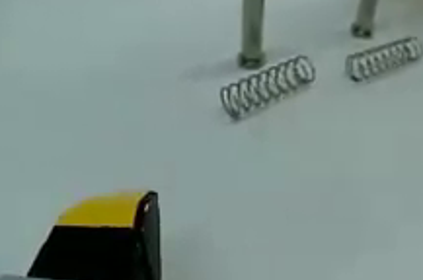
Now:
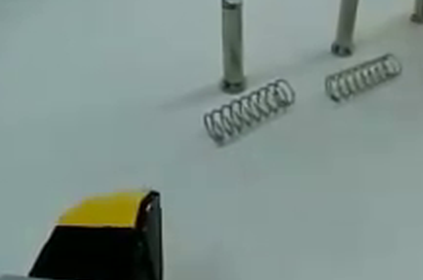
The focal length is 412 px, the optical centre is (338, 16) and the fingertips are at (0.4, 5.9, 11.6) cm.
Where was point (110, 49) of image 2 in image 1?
[122, 21]
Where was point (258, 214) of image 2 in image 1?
[273, 195]
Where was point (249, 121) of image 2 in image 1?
[267, 98]
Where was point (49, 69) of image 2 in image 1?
[58, 40]
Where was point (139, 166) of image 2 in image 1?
[149, 144]
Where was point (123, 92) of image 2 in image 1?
[135, 65]
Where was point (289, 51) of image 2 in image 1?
[310, 27]
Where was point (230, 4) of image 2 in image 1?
out of view
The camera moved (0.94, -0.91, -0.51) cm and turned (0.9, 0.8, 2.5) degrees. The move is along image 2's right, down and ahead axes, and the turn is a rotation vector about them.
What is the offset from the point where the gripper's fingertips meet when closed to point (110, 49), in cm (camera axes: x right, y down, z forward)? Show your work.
In image 1: (122, 21)
Lens distortion: too large to triangulate
Depth ≈ 25.0 cm
Right of the camera ≈ -15.6 cm
Down from the camera ≈ 2.2 cm
From the fingertips = (right, down, depth) - fingertips = (-15.6, 2.2, 25.0) - (0.4, 5.9, 11.6) = (-16.0, -3.7, 13.4) cm
Between the fingers? no
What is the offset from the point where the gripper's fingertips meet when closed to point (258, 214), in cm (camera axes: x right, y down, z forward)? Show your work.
In image 1: (273, 195)
Lens distortion: too large to triangulate
Depth ≈ 16.0 cm
Right of the camera ≈ -3.4 cm
Down from the camera ≈ 8.5 cm
From the fingertips = (right, down, depth) - fingertips = (-3.4, 8.5, 16.0) - (0.4, 5.9, 11.6) = (-3.8, 2.6, 4.4) cm
Between the fingers? no
